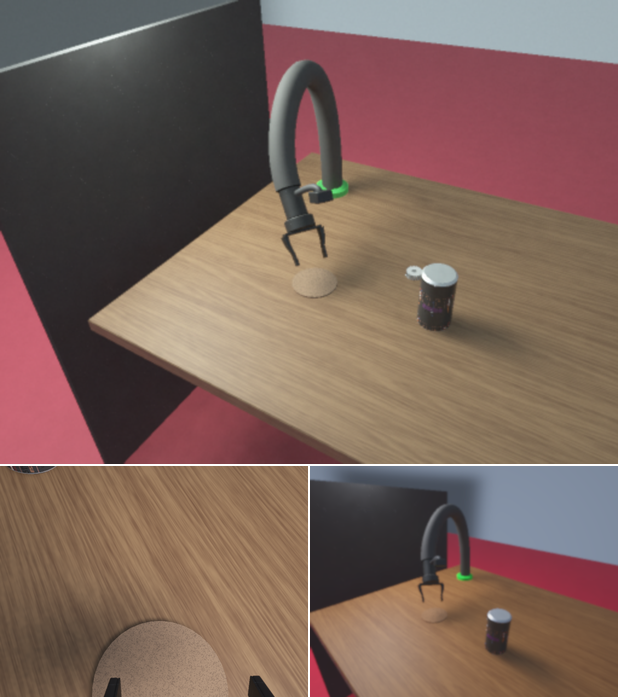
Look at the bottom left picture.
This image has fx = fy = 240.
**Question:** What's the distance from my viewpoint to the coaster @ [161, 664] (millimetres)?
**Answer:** Around 182mm

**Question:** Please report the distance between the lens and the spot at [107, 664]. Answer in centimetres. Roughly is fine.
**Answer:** Around 18cm

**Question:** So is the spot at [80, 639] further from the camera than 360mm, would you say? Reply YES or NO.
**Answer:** NO

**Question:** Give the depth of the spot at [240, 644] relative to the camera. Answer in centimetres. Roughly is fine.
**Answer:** Around 20cm

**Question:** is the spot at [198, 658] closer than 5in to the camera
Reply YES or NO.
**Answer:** NO

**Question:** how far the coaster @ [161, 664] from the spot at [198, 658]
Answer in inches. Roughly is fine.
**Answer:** Around 1in

